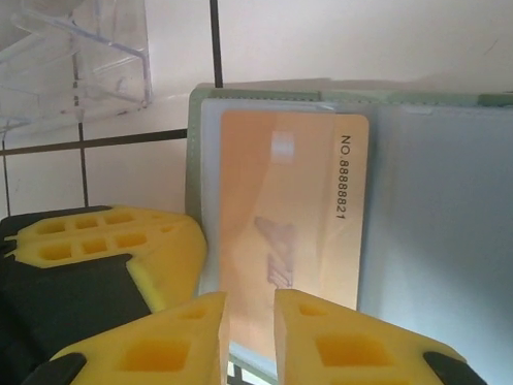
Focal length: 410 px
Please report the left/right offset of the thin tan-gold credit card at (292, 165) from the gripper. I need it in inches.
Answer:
right: 0.5 inches
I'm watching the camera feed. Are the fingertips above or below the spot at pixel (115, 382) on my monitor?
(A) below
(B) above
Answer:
(B) above
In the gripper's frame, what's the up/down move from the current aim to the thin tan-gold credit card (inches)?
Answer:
up: 0.5 inches
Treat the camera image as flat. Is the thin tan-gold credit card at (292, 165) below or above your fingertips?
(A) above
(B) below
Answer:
(A) above
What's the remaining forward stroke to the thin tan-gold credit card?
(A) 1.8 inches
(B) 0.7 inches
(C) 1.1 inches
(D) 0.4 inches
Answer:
(A) 1.8 inches
